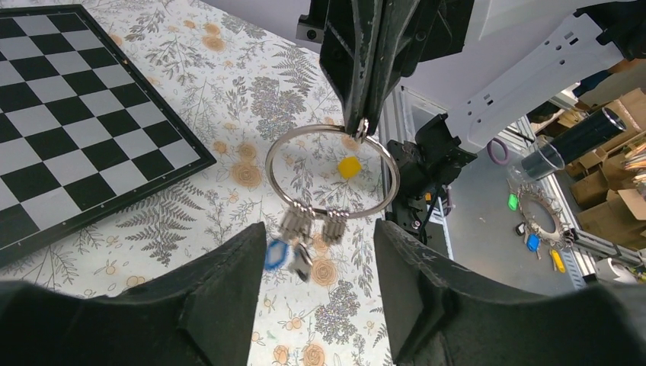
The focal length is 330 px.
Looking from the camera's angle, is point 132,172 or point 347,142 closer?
point 132,172

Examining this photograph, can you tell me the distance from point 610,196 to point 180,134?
3247 millimetres

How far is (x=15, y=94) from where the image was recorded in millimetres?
362

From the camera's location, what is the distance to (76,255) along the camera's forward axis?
326mm

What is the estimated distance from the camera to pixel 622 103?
3103 mm

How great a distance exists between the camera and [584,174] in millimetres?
2974

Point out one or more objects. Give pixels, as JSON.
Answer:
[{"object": "black key", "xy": [303, 261]}, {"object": "silver keyring", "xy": [284, 149]}, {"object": "blue key", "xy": [276, 254]}]

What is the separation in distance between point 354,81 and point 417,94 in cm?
71.9

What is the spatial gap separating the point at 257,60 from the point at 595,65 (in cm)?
50.5

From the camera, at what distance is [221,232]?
1.332 ft

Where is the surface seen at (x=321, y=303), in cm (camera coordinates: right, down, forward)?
(-0.4, 14.8, 41.5)

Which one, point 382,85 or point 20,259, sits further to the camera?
point 20,259

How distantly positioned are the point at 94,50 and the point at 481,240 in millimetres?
698

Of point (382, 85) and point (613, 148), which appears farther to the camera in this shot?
point (613, 148)

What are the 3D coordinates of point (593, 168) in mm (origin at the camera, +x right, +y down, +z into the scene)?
(2431, -159, 2931)

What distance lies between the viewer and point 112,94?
0.415 metres

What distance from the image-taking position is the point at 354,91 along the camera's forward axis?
0.481ft

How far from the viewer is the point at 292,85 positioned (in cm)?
61.9
